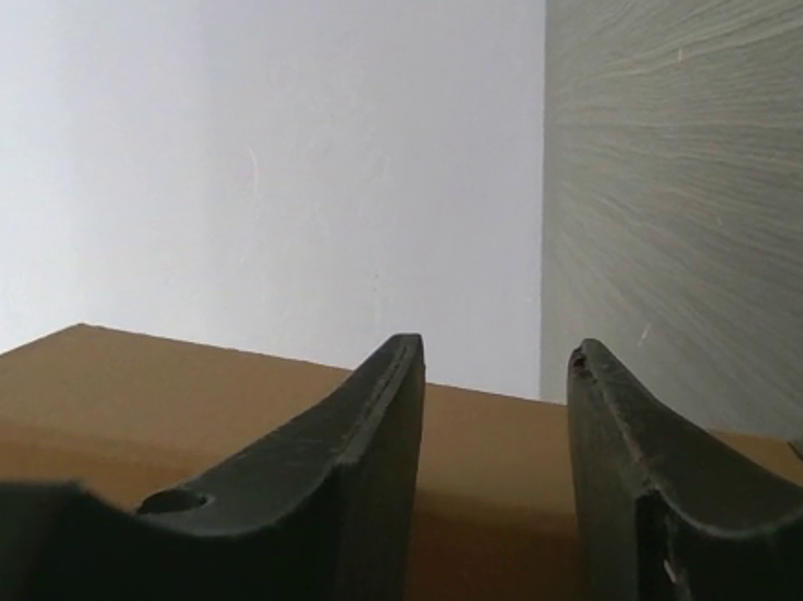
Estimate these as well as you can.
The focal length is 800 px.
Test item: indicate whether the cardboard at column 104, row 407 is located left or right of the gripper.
left
